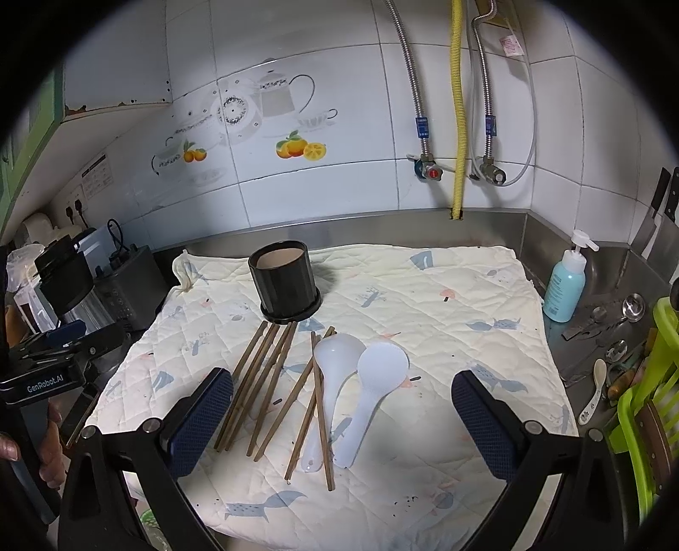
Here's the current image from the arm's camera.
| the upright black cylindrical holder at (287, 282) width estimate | 98 mm |
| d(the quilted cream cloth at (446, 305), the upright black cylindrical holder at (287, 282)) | 267 mm |
